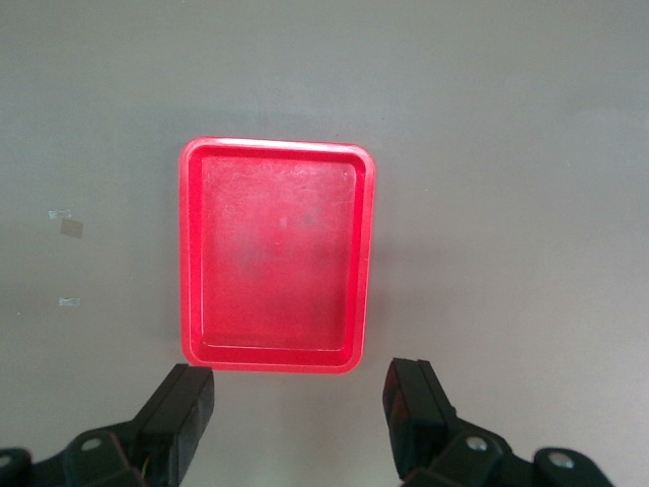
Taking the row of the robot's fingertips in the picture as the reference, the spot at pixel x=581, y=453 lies below it.
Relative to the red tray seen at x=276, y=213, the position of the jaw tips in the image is lower.
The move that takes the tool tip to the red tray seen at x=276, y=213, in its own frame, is 0.059 meters to the left, 0.058 meters up and 0.414 meters forward.
